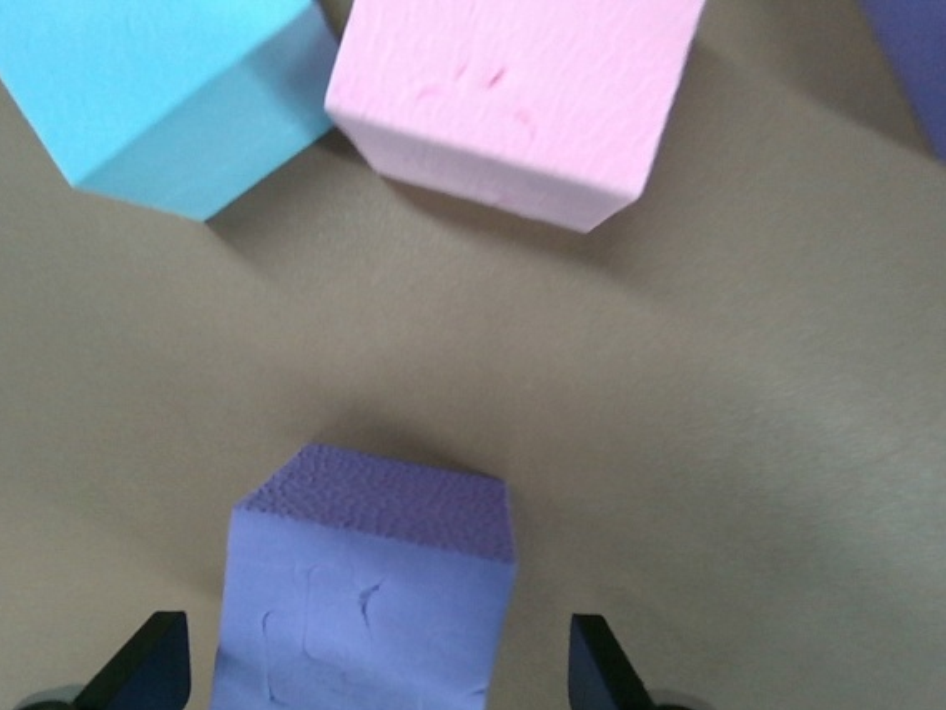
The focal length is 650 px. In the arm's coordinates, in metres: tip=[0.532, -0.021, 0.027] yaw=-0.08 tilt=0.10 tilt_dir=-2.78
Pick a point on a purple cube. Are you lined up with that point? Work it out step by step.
Purple cube: at (364, 642)
Where the gripper would land: (378, 649)
Gap right in the picture: about 0.002 m
Gap up in the picture: about 0.017 m
Picture right, in the arm's axes = (cos(yaw), sin(yaw)) = (cos(-0.08), sin(-0.08)) = (0.997, -0.080)
Picture up, in the arm's axes = (-sin(yaw), cos(yaw)) = (0.080, 0.997)
Move = gap right * picture right + gap up * picture up = 0.002 * (0.997, -0.080) + 0.017 * (0.080, 0.997) = (0.003, 0.017) m
New position = tip + move = (0.532, -0.021) + (0.003, 0.017) = (0.535, -0.004) m
Distance to move = sqrt(0.003^2 + 0.017^2) = 0.017 m
Lined up (within 0.02 m)? 0.017 < 0.02, so yes
